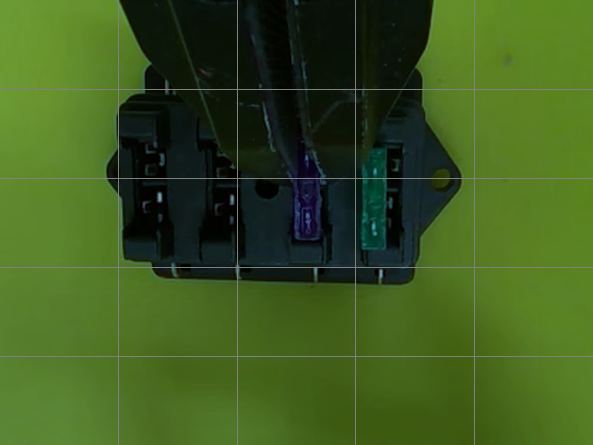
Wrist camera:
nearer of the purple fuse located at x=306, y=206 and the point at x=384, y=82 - the point at x=384, y=82
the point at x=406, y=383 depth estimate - 5.9 inches
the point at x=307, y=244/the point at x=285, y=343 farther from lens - the point at x=285, y=343
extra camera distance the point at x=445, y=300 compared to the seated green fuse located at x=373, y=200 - 1.0 inches
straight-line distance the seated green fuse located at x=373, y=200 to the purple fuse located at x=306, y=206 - 0.6 inches
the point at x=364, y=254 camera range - 4.8 inches
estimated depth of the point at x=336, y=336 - 5.9 inches
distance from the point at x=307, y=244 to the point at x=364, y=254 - 0.5 inches
